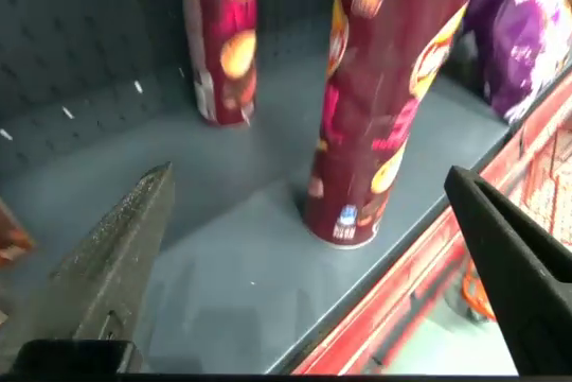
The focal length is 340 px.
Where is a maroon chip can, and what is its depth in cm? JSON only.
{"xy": [218, 19], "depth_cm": 29.6}
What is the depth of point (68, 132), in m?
0.319
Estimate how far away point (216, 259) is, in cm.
26.0
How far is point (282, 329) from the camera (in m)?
0.228
